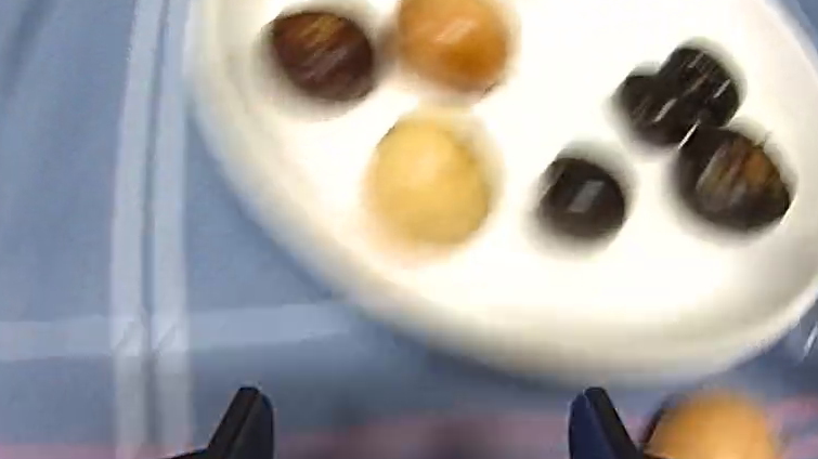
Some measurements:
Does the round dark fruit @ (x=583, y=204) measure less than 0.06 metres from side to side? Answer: yes
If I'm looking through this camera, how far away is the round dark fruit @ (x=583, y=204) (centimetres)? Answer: 19.6 centimetres
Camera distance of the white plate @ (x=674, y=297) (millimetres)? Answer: 211 millimetres
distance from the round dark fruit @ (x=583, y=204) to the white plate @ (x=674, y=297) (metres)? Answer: 0.050 metres
